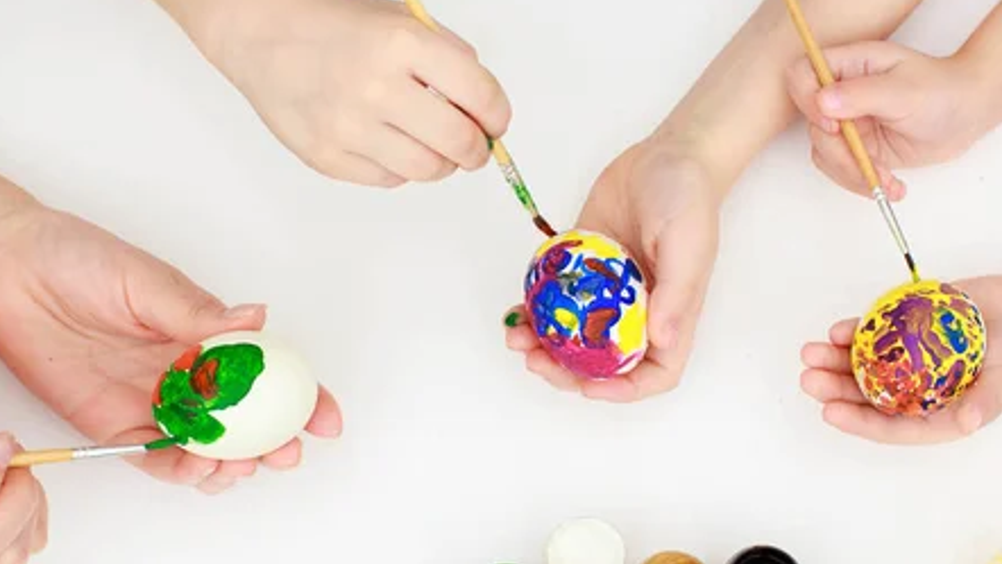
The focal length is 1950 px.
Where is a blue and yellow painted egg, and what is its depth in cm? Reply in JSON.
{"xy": [588, 304], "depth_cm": 67.1}
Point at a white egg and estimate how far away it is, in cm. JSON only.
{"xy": [236, 397], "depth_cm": 65.6}
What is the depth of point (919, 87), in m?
0.714
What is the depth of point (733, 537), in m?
0.703
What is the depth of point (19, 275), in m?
0.722
